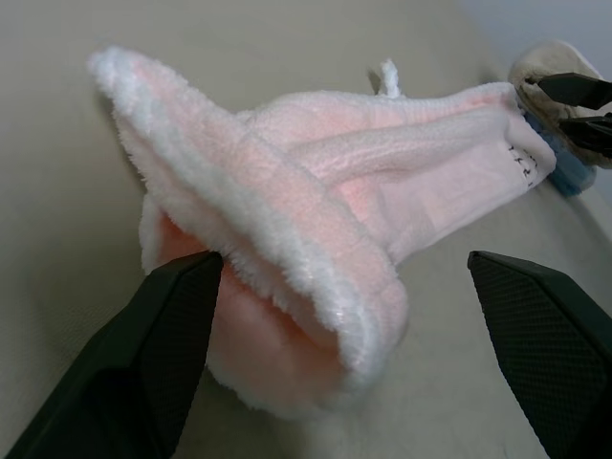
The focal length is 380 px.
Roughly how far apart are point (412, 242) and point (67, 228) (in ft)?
0.43

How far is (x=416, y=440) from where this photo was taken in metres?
0.14

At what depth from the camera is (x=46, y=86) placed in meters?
0.13

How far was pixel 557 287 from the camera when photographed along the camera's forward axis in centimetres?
7.3

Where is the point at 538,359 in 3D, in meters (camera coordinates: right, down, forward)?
(0.045, 0.025, 0.073)

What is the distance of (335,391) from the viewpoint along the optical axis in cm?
9.0

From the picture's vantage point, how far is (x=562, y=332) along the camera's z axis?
0.218 feet

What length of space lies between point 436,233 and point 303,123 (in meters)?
0.09

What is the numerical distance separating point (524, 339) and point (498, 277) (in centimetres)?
1.6

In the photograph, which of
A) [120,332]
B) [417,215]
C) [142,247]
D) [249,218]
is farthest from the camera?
[417,215]

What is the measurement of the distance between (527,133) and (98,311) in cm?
28.4

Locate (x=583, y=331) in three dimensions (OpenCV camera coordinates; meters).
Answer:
(0.046, 0.017, 0.062)

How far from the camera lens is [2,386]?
0.08 metres

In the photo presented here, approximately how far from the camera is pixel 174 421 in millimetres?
69

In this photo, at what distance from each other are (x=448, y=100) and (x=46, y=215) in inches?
8.15

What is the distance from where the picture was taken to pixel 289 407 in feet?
0.34

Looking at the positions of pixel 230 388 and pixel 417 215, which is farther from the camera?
pixel 417 215

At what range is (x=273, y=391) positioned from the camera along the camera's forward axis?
0.10 meters

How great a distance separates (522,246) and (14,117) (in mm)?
305

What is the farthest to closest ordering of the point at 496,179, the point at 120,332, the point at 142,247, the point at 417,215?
the point at 496,179 > the point at 417,215 > the point at 142,247 > the point at 120,332

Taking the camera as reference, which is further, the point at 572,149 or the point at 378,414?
the point at 572,149

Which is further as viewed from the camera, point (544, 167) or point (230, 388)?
point (544, 167)

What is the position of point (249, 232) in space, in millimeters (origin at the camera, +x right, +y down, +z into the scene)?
(-13, 0, 86)
